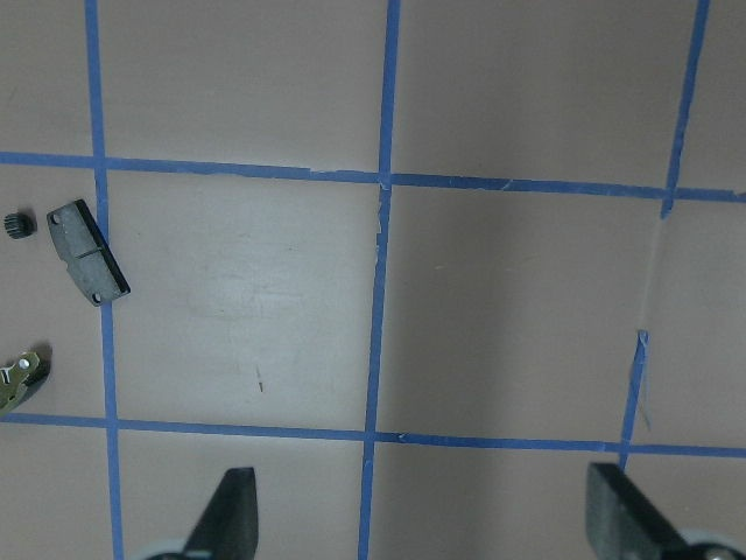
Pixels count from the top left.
**Question:** Does the small dark ribbed bearing gear appear on the left or right relative to the tool tip? Tell me briefly.
**Answer:** My answer: left.

**Question:** Up or down, going by the wrist camera, to point the end effector at the small dark ribbed bearing gear? Tell me briefly.
**Answer:** Needs to go up.

**Question:** Work out how far the small dark ribbed bearing gear is from the camera's viewpoint. Tell me briefly.
**Answer:** I'd estimate 0.455 m.

